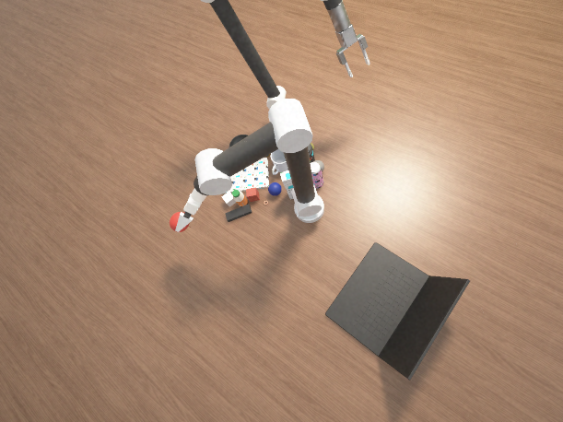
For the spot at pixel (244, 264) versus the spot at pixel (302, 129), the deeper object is the spot at pixel (244, 264).
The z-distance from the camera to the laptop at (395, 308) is 107.6 centimetres.
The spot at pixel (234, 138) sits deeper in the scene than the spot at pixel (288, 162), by 56.2 centimetres.
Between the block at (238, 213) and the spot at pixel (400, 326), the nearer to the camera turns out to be the spot at pixel (400, 326).
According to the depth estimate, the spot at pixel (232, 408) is 107.9 centimetres from the camera.
